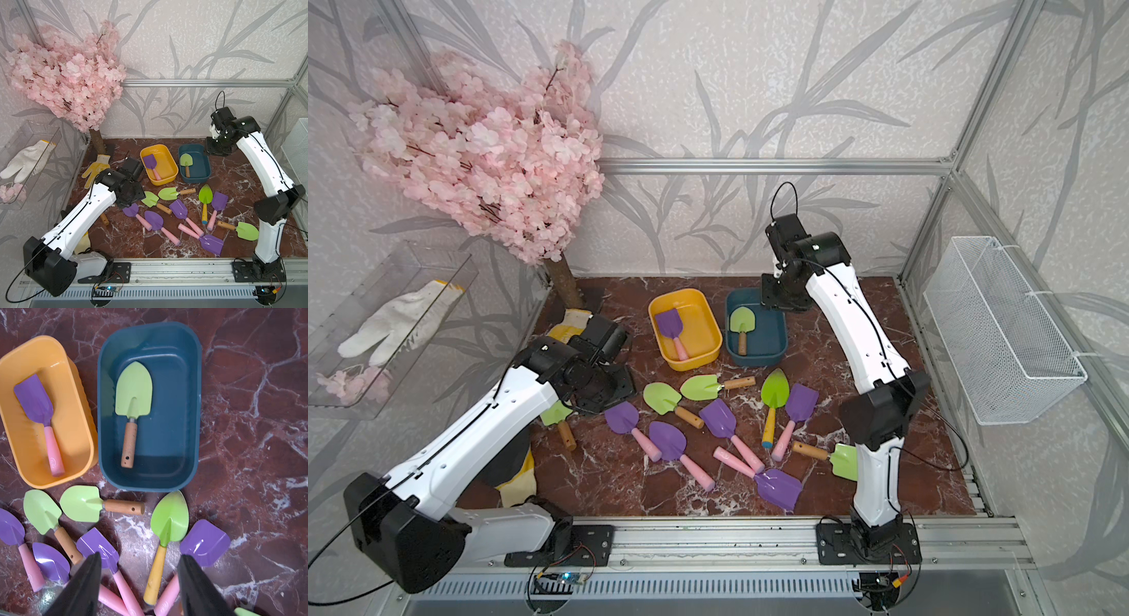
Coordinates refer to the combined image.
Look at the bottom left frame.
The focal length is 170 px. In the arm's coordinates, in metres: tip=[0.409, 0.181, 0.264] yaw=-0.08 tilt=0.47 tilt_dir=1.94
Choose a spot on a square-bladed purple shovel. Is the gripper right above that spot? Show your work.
Square-bladed purple shovel: pixel (34, 398)
Going straight down, the gripper lands at: (164, 491)
Offset right in the image ≈ -0.281 m
Offset up in the image ≈ 0.164 m
Image right, in the arm's axes = (cos(yaw), sin(yaw)) = (cos(-0.08), sin(-0.08)) = (0.997, -0.080)
Image up, in the arm's axes = (-sin(yaw), cos(yaw)) = (0.080, 0.997)
Move = offset right × image right + offset up × image up = -0.281 × (0.997, -0.080) + 0.164 × (0.080, 0.997) = (-0.267, 0.186) m
Goal = tip + move = (0.409, 0.181) + (-0.267, 0.186) = (0.142, 0.367) m
Length of the move = √((-0.267)² + 0.186²) = 0.325 m
Lined up (within 0.02 m)? 0.325 ≥ 0.02, so no
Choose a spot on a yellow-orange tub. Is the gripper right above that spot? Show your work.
Yellow-orange tub: pixel (17, 446)
Going straight down, the gripper lands at: (164, 491)
Offset right in the image ≈ -0.288 m
Offset up in the image ≈ 0.067 m
Image right, in the arm's axes = (cos(yaw), sin(yaw)) = (cos(-0.08), sin(-0.08)) = (0.997, -0.080)
Image up, in the arm's axes = (-sin(yaw), cos(yaw)) = (0.080, 0.997)
Move = offset right × image right + offset up × image up = -0.288 × (0.997, -0.080) + 0.067 × (0.080, 0.997) = (-0.282, 0.090) m
Goal = tip + move = (0.409, 0.181) + (-0.282, 0.090) = (0.127, 0.271) m
Length of the move = √((-0.282)² + 0.090²) = 0.296 m
Lined up (within 0.02 m)? 0.296 ≥ 0.02, so no
